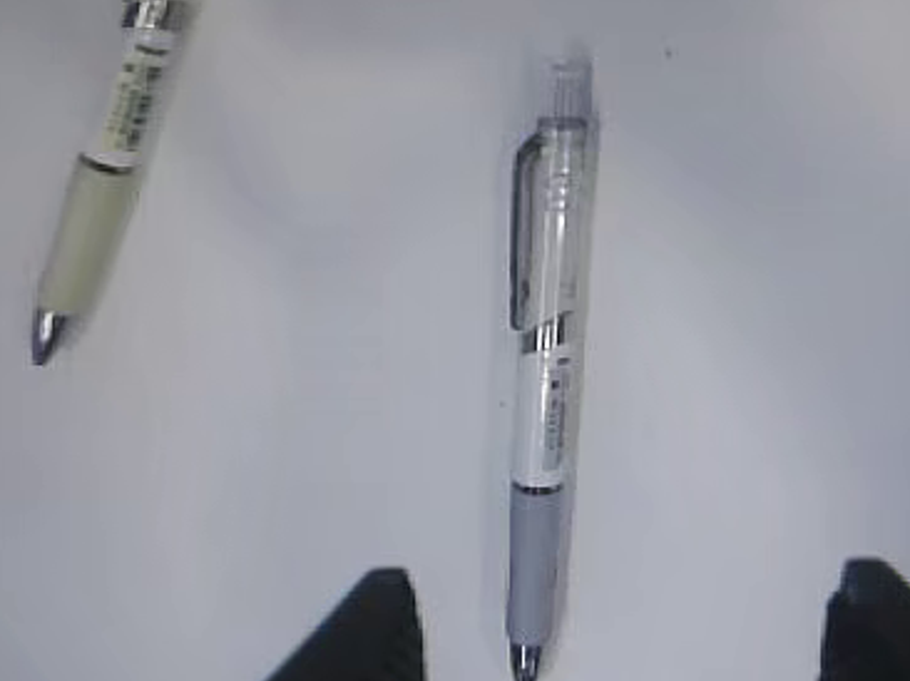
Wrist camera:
If the photo were cut along a vertical line running between the cream-grip pen seen at column 130, row 93 and the purple-grip pen seen at column 540, row 379, which piece would hold the cream-grip pen seen at column 130, row 93, the left or right one?
Answer: Left.
To swap the cream-grip pen seen at column 130, row 93 and the purple-grip pen seen at column 540, row 379, which way should someone at the camera slide the cream-grip pen seen at column 130, row 93, left or right?
Answer: Right.
